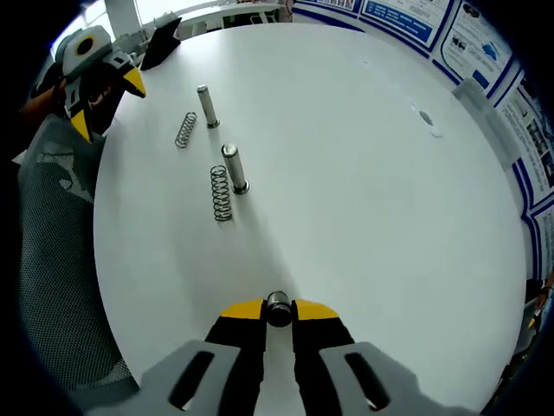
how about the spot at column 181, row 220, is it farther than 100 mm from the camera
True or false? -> true
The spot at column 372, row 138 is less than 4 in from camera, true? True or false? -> false
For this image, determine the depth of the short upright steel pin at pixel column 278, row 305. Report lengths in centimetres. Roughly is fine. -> 10 cm
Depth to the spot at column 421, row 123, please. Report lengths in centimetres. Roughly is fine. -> 23 cm
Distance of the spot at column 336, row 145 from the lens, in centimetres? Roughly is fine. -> 19 cm
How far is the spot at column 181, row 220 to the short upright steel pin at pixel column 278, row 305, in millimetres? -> 119 mm
